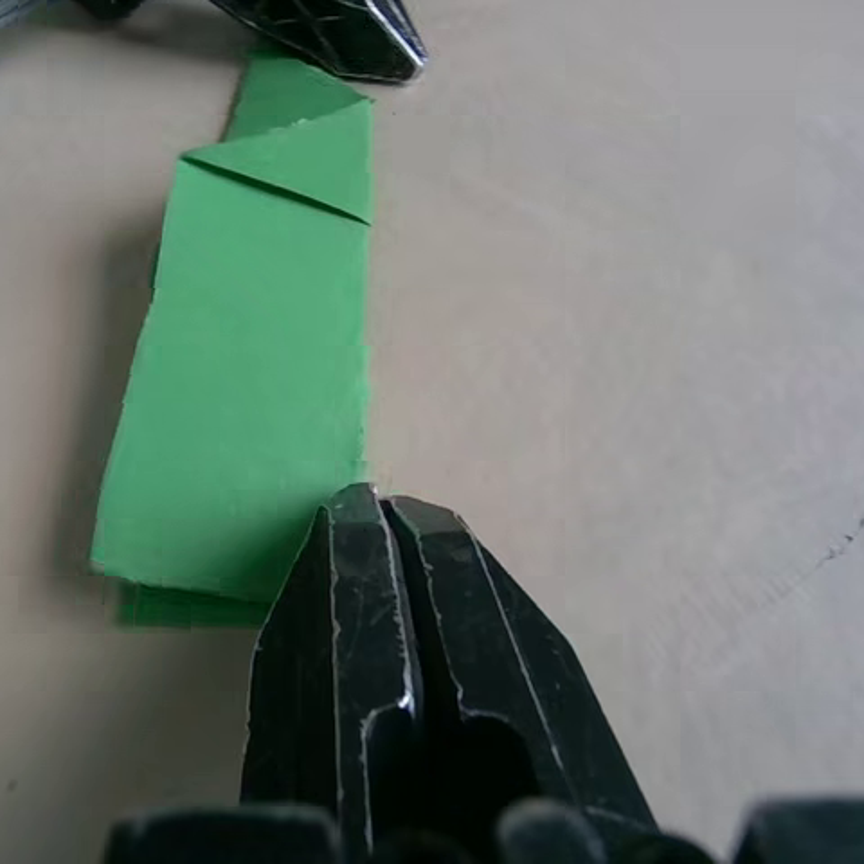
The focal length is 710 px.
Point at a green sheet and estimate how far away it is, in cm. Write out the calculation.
Position in the image: (245, 405)
Edge pixels: (145, 326), (366, 377)
Apparent size = sqrt((366 - 145)**2 + (377 - 326)**2) = 227 px
Actual size ~ 3.6 cm
Distance from the camera = focal length * actual size / apparent size = 710 * 3.6 / 227 = 11.3 cm
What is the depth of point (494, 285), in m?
0.144
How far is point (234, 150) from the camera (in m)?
0.132
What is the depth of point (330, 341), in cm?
11.7
